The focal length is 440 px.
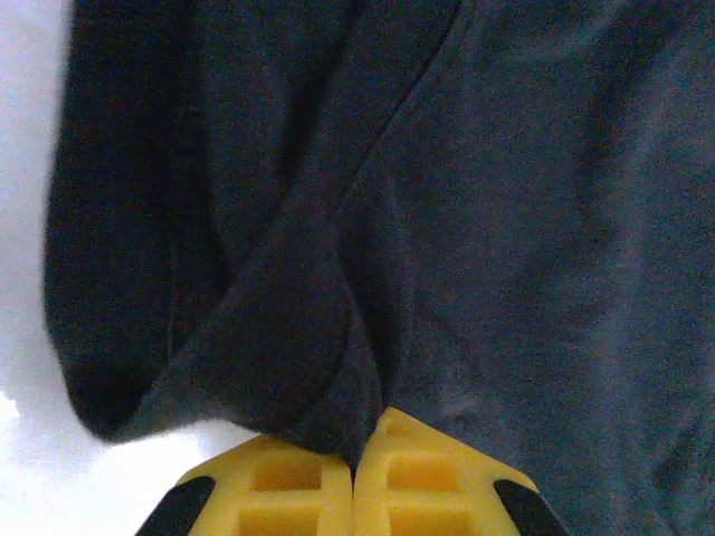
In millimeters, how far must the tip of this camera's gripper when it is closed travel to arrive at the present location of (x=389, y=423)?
13

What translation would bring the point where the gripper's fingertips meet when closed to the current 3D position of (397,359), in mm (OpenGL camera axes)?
(11, 12, -17)

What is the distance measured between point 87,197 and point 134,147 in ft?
0.044

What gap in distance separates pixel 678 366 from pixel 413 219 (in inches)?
5.19

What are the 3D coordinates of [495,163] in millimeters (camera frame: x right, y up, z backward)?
(40, 30, -120)

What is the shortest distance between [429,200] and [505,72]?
0.041m

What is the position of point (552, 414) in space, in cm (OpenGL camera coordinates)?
(6.5, -4.6, -14.0)

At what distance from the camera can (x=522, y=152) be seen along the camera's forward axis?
124 mm

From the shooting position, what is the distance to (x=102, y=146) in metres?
0.085

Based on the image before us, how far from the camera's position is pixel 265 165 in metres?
0.094

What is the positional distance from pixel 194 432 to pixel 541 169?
118 millimetres

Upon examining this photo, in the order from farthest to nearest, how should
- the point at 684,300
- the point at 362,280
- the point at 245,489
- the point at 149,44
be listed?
1. the point at 684,300
2. the point at 362,280
3. the point at 149,44
4. the point at 245,489

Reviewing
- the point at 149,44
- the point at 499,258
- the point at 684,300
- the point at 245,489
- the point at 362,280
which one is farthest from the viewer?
the point at 684,300

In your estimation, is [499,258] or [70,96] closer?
[70,96]

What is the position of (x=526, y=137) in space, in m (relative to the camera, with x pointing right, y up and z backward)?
(0.050, 0.038, -0.124)

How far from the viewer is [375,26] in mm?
99

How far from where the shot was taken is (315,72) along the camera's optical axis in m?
0.096

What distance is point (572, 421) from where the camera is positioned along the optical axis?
14.3cm

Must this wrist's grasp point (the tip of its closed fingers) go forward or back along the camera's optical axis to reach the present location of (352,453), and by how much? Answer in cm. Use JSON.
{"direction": "back", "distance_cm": 2.3}

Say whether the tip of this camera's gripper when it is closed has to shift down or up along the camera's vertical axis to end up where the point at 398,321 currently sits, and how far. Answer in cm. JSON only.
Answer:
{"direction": "up", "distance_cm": 2.2}

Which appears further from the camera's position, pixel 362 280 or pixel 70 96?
pixel 362 280

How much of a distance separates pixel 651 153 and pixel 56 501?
0.619 ft

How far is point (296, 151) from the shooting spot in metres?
0.097

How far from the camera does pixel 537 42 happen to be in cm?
11.7

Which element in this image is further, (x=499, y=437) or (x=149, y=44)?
(x=499, y=437)

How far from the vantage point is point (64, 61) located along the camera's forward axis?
0.078m

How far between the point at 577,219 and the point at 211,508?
4.91 inches
